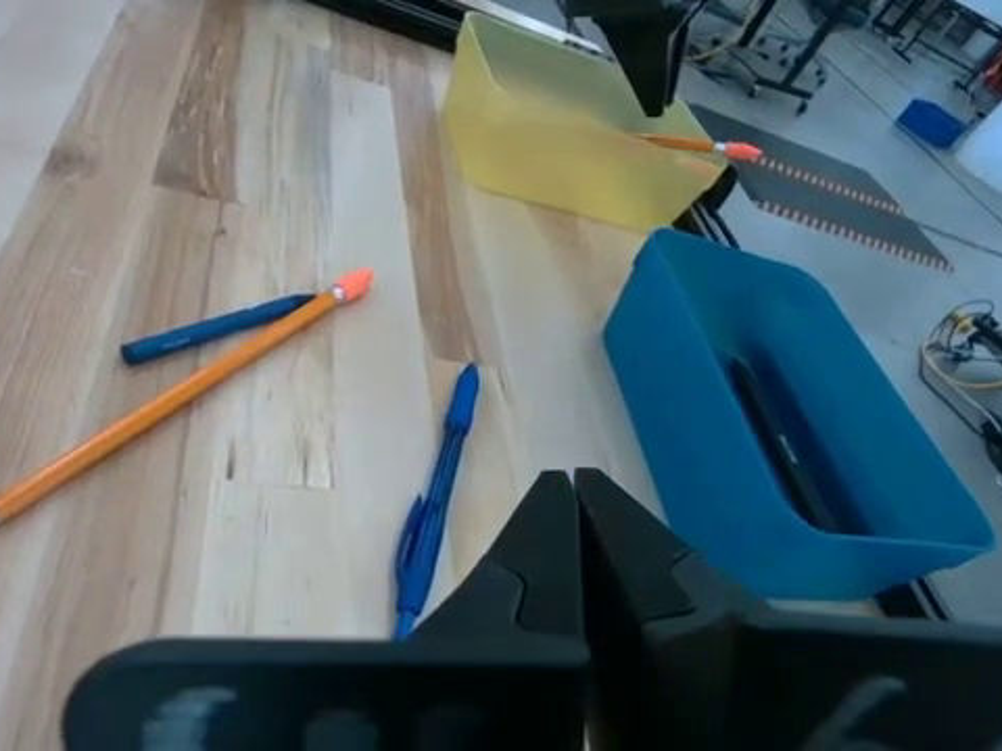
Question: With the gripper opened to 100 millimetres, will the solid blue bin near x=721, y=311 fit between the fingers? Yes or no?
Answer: No.

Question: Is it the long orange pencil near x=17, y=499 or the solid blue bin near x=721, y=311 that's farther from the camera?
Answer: The solid blue bin.

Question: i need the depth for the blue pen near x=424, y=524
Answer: About 250 millimetres.

